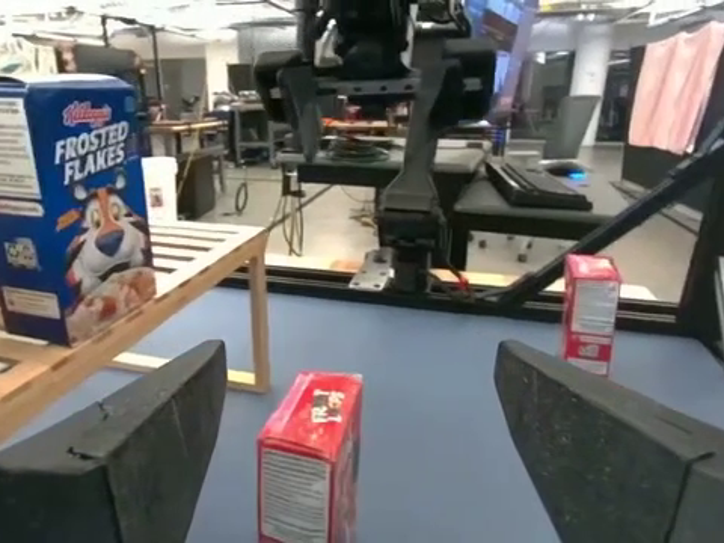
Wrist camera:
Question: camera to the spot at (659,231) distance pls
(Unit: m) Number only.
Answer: 3.868

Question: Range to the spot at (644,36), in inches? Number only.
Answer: 190.7

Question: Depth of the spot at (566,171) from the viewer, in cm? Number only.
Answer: 148.9

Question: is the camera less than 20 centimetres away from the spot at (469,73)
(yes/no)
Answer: No.

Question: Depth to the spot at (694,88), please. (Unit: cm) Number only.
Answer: 462.7

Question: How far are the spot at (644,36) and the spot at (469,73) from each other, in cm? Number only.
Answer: 555.6

